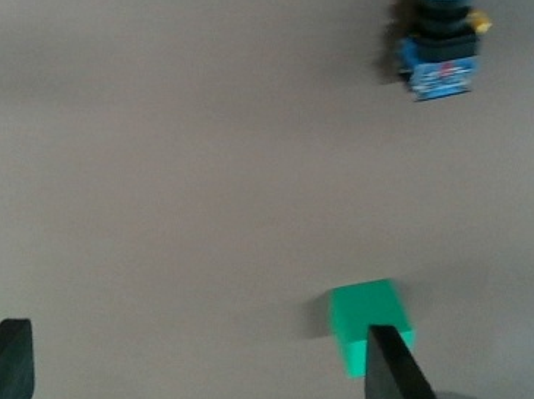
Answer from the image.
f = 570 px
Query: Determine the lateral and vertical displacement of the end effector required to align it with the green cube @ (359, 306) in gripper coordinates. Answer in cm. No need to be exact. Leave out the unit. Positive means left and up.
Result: -11, -9
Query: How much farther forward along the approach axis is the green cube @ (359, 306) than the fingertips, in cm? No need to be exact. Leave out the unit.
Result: 27
